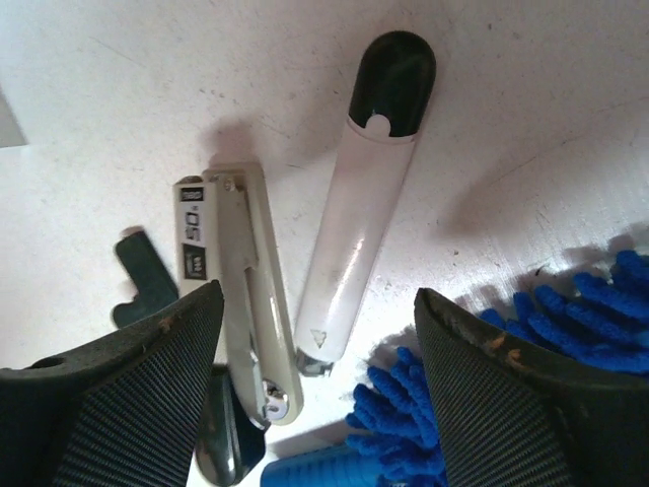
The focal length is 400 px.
Is the TCP nearer the blue fluff at x=568, y=315 or the stapler at x=238, y=294?
stapler
Are the gripper fingertips closer than 13 cm to the black cap at x=393, y=81? Reply YES or NO.
YES
